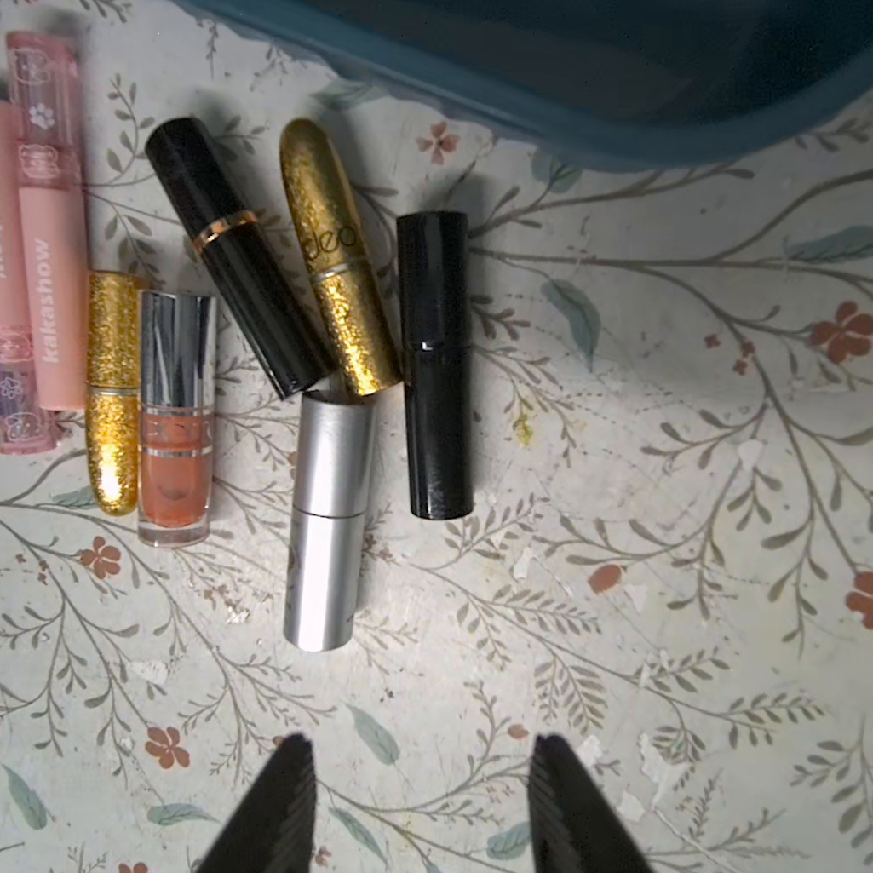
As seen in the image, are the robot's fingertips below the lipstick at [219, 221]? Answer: Yes.
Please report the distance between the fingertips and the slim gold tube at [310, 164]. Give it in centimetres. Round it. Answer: That's about 14 centimetres.
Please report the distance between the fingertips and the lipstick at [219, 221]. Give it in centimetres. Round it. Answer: That's about 14 centimetres.
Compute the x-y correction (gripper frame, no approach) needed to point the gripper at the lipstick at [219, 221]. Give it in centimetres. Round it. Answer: Move the gripper 6 centimetres to the left and 7 centimetres up.
